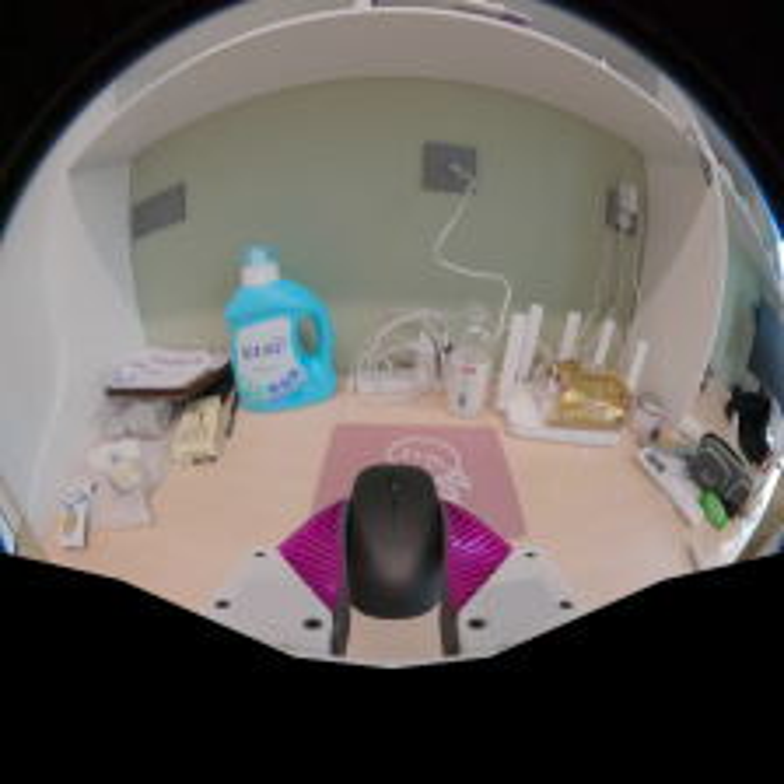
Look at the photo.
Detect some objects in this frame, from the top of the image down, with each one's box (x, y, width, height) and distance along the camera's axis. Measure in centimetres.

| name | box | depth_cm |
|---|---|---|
| white cable | [606, 234, 20, 116] | 52.4 |
| blue detergent bottle | [224, 245, 112, 168] | 46.4 |
| clear plastic bottle | [448, 301, 46, 115] | 44.8 |
| white wifi router | [497, 304, 151, 140] | 47.8 |
| white cable | [346, 308, 112, 105] | 58.3 |
| white cable | [385, 308, 77, 24] | 54.9 |
| notebook | [105, 346, 126, 53] | 47.1 |
| gold foil package | [532, 360, 102, 70] | 42.0 |
| small silver can | [630, 392, 32, 46] | 42.1 |
| yellow box | [172, 396, 48, 70] | 39.8 |
| pink mouse pad | [312, 424, 213, 115] | 40.8 |

